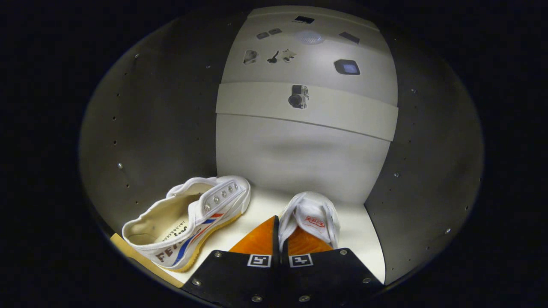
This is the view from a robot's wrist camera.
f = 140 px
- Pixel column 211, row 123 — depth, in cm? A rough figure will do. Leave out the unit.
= 27
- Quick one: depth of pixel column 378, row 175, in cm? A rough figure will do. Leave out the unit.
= 23
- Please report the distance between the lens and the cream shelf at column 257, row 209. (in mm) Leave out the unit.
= 229
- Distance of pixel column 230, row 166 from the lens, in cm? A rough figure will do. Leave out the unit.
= 31
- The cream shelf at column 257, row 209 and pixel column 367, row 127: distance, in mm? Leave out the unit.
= 258
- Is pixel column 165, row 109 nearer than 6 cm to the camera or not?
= no
